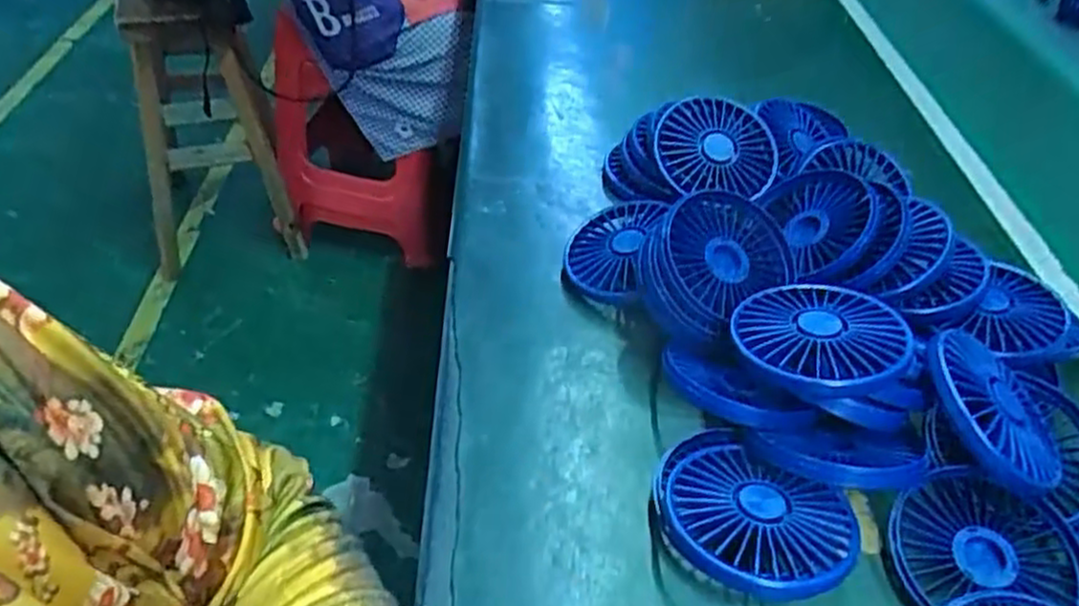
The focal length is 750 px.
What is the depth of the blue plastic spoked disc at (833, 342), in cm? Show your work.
Opposite edges: (736, 349), (911, 330)
Physical size ≈ 9.2 cm
Size in the image = √((911 - 736)² + (349 - 330)²) = 176 px
Distance from the camera = focal length · physical size / size in the image = 750 · 9.2 / 176 = 39.2 cm
